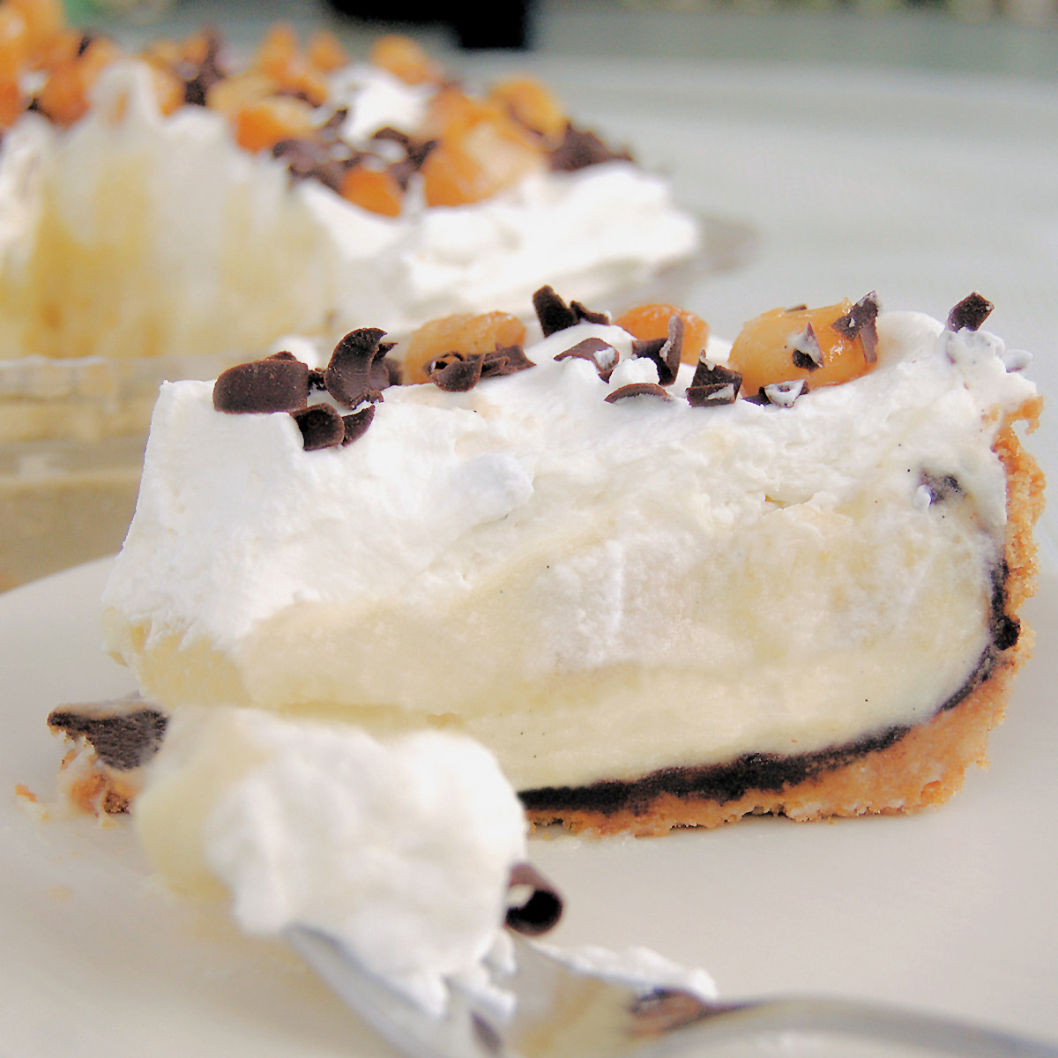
### how far away is the spot at column 784, row 359 from the creamy white filling layer @ column 586, row 561
1. 3 centimeters
2. 2 centimeters
3. 1 centimeter
1

### Work out how far the creamy white filling layer @ column 586, row 561 is from the camera's viewpoint.
1. 21 centimeters
2. 54 centimeters
3. 34 centimeters
4. 13 centimeters
1

### Please report the distance between the lens and the spot at column 57, row 849.
1. 37 centimeters
2. 65 centimeters
3. 21 centimeters
3

### Camera-to-spot at column 455, row 589 range?
1. 21 centimeters
2. 11 centimeters
1

### How distant is the spot at column 748, row 748 from the spot at column 455, row 589?
1. 11 centimeters
2. 7 centimeters
3. 4 centimeters
3

